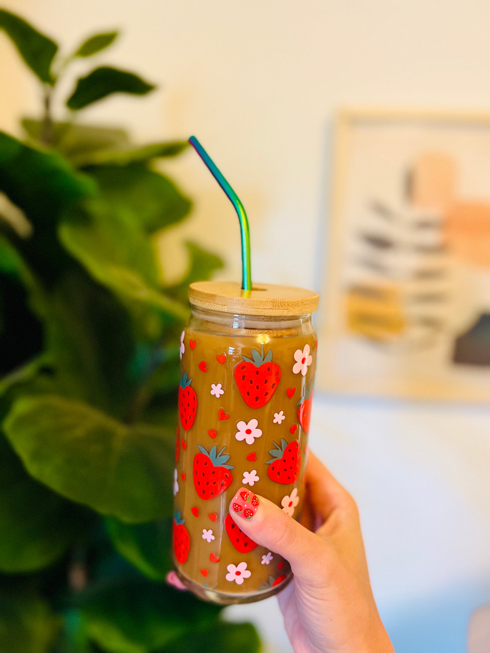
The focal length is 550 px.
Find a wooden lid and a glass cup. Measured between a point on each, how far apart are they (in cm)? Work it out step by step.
Wooden lid: pixel (251, 298), depth ~ 27.2 cm
Glass cup: pixel (241, 433), depth ~ 28.7 cm
Gap across the image ~ 7.0 cm
Depth gap = 28.7 - 27.2 = 1.5 cm
Total distance = sqrt(gap across the image**2 + depth gap**2) = sqrt(7.0**2 + 1.5**2) = 7.2 cm
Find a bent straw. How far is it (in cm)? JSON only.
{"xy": [237, 209], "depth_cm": 29.5}
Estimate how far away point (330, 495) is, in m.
0.38
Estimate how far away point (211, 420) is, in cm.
29.1
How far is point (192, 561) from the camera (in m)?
0.32
